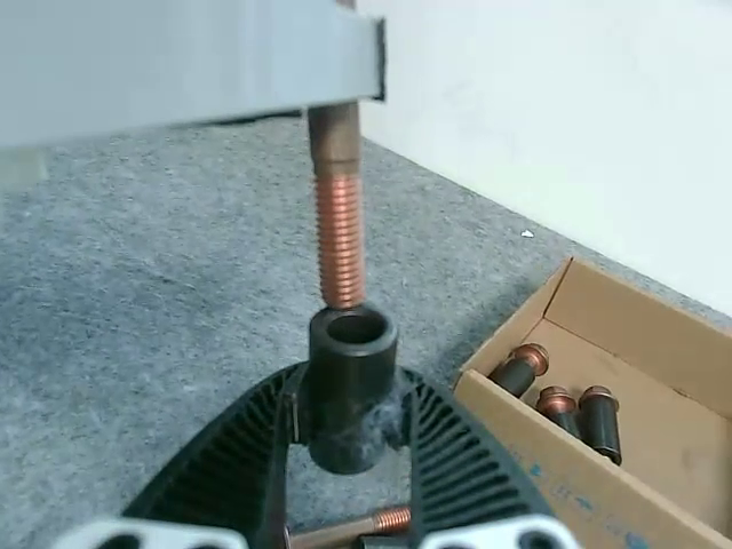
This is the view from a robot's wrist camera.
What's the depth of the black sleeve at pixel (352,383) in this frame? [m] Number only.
0.097
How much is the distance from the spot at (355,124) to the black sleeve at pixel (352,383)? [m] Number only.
0.051
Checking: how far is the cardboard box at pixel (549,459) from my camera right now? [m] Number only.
0.214
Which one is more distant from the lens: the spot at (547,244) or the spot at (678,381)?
spot at (547,244)
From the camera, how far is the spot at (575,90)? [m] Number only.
0.424
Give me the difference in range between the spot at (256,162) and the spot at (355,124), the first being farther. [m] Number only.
0.362
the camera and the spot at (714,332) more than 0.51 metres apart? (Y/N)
N
